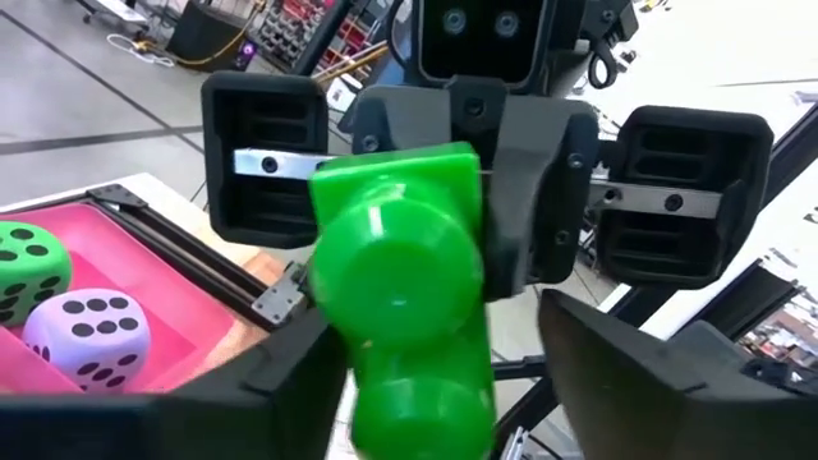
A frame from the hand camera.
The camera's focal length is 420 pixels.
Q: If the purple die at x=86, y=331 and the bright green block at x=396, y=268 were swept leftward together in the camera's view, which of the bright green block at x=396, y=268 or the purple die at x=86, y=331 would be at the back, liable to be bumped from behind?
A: the bright green block
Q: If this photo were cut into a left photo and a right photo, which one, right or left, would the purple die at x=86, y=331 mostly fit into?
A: left
